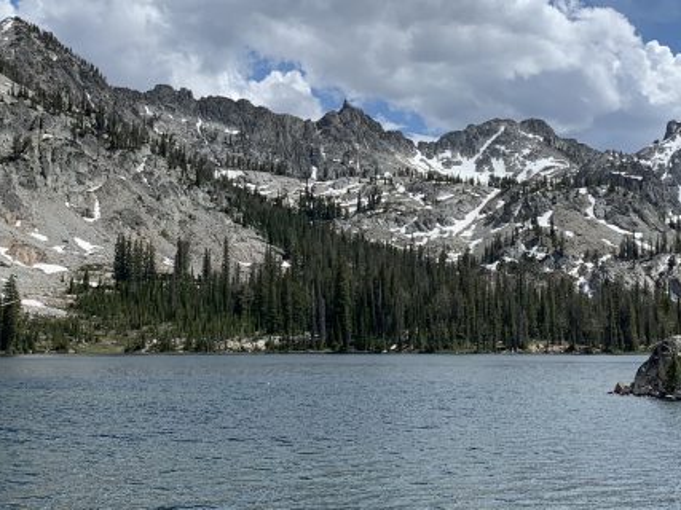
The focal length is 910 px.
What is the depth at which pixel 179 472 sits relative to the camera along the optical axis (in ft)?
118

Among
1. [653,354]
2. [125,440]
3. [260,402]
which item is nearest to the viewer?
[125,440]

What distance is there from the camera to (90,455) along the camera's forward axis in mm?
40435

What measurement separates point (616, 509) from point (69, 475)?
20.4 m

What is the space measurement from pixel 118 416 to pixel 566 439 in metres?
27.5

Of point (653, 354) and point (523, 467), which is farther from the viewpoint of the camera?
point (653, 354)

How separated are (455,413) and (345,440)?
618 inches

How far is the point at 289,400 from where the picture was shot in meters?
69.1

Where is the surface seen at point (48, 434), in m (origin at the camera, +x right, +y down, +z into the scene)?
(-15.30, 9.40, 47.54)

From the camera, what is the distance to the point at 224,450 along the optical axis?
4214 centimetres

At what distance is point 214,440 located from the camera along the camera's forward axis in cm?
4542

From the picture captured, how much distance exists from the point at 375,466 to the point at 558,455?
28.8 feet

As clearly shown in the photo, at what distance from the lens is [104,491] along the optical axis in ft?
105

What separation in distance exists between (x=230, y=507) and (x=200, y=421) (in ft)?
83.5

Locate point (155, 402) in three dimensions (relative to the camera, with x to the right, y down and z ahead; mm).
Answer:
(-13672, 10897, 66973)

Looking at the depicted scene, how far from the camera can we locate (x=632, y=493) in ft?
104

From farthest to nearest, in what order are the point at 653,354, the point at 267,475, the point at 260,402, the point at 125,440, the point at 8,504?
the point at 653,354 → the point at 260,402 → the point at 125,440 → the point at 267,475 → the point at 8,504

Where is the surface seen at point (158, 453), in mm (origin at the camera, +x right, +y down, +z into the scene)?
(-8230, 8983, 41021)

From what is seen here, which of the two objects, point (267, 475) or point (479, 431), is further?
point (479, 431)

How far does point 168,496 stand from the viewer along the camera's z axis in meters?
31.1

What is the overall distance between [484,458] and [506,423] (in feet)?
47.2

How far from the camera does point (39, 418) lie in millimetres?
55141

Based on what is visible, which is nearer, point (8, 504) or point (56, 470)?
point (8, 504)
